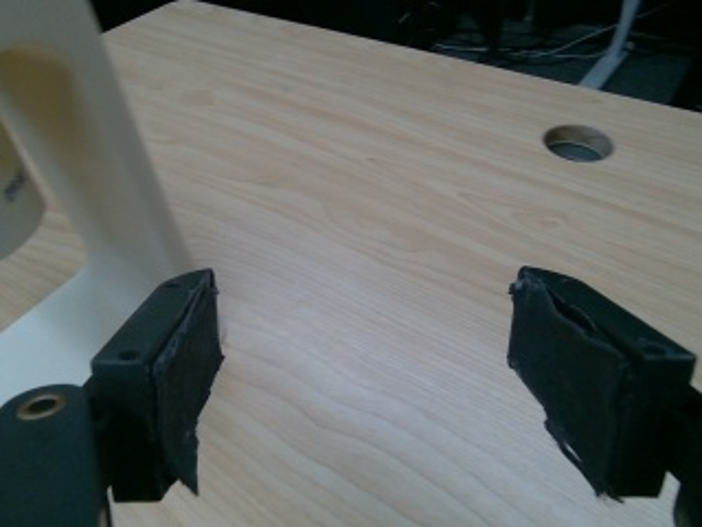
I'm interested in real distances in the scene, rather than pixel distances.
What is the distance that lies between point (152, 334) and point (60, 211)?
32.8cm

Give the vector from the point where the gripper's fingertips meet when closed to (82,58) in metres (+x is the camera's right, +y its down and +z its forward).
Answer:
(-0.085, -0.070, 0.029)

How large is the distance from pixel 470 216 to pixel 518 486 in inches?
6.66

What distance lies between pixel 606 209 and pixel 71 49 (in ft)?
1.02

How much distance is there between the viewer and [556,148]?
375mm

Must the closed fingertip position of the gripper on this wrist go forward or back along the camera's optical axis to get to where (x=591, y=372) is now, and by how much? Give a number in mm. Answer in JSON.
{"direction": "back", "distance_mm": 37}

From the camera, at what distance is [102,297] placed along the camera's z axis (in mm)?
266

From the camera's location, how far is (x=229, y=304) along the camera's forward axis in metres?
0.28

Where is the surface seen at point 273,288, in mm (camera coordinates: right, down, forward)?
(-47, 15, 283)

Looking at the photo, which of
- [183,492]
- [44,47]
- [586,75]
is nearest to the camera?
[44,47]

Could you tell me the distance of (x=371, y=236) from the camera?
12.22 inches

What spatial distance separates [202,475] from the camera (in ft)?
0.69

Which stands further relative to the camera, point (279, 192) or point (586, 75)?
point (586, 75)

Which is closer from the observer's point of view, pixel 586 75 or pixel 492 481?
pixel 492 481

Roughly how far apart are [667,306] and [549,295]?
22.2 cm

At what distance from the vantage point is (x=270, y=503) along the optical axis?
202 mm

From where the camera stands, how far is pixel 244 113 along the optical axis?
421 mm

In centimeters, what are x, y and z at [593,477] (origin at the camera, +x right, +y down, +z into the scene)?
(3.7, 3.3, 7.5)

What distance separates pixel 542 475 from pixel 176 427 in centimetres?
18.6

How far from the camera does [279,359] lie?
0.25 m

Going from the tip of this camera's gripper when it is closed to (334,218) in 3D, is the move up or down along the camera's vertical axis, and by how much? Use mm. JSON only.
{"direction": "up", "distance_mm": 37}

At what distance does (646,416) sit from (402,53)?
0.48m

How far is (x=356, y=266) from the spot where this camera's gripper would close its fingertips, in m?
0.18

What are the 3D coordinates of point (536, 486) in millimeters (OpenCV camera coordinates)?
(78, 94, 205)

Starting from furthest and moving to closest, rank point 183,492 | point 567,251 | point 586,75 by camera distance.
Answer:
point 586,75 > point 567,251 > point 183,492

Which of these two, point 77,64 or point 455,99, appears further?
point 455,99

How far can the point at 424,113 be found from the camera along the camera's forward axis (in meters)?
0.41
